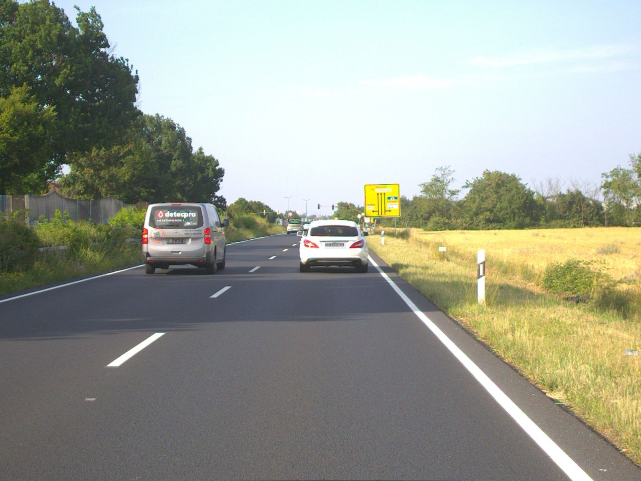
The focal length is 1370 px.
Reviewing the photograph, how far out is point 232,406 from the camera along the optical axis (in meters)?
11.2

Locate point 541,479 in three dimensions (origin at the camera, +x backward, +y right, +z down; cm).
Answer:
(-811, 130, 140)

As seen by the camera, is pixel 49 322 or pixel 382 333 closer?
pixel 382 333

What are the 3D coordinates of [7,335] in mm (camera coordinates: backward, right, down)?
(-17883, -4066, 1225)

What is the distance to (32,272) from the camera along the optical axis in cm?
3028

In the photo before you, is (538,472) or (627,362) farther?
(627,362)

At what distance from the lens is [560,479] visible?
8.21 meters

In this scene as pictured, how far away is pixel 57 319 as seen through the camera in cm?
2044

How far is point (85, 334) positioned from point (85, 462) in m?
9.55

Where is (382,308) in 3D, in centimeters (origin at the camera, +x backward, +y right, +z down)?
(-2332, 105, 115)

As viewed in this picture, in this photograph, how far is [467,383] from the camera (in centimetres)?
1276

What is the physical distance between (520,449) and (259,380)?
4174 millimetres

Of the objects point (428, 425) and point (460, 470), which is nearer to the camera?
point (460, 470)

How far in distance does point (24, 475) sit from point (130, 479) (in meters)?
0.65

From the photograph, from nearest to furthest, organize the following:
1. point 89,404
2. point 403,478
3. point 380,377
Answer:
1. point 403,478
2. point 89,404
3. point 380,377

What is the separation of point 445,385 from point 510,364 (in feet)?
6.16

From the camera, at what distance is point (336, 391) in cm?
1209

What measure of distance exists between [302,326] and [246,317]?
1.86 meters

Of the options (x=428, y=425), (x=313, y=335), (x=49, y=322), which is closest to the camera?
(x=428, y=425)

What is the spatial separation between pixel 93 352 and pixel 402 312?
7.68 meters

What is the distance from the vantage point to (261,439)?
953 cm

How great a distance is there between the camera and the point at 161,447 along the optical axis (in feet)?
30.6

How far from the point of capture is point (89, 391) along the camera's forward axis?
1214cm
